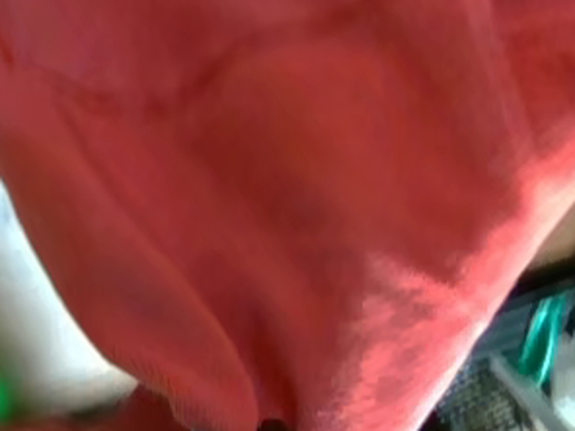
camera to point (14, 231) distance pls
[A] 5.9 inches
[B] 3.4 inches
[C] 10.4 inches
[C]

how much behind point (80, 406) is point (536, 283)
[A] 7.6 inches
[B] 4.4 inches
[B]

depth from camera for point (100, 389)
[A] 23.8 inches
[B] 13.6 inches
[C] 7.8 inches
[B]

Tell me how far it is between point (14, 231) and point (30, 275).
1.1 inches

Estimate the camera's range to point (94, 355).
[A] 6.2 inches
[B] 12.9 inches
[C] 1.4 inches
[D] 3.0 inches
[B]

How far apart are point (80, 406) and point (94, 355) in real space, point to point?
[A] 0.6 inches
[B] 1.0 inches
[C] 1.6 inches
[C]

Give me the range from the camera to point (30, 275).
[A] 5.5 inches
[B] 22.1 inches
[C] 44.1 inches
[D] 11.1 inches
[D]

